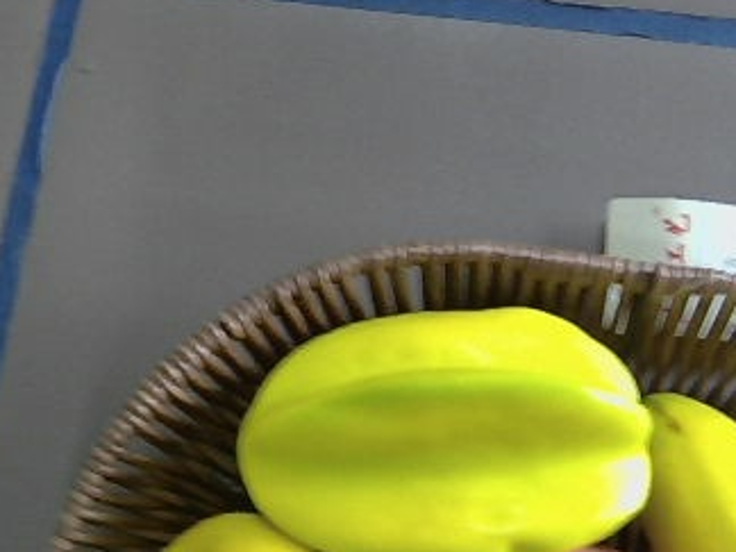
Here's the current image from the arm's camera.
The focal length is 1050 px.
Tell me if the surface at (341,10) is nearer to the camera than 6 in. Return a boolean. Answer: false
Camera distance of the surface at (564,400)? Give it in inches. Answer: 10.3 in
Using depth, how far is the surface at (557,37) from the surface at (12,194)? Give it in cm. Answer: 18.8 cm
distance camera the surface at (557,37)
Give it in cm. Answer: 35.4 cm
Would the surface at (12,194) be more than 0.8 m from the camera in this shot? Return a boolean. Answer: false
